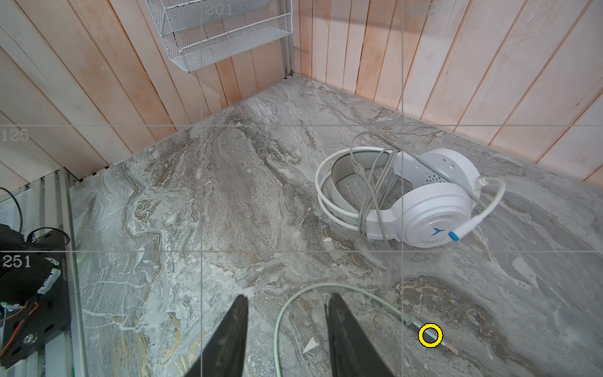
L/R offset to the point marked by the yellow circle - right: 16.8 centimetres
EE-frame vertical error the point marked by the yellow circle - down: 16.6 centimetres
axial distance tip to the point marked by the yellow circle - 8.0 centimetres
